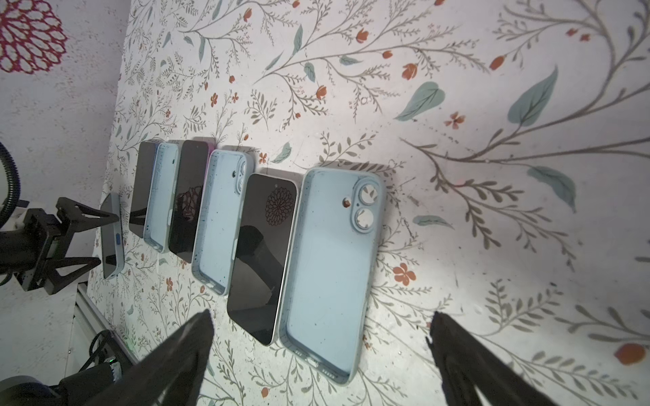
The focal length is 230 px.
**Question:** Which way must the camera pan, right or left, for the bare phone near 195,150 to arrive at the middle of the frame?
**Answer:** left

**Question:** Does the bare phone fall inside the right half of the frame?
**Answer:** no

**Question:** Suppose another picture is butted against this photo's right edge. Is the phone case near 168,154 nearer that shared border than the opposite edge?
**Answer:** no

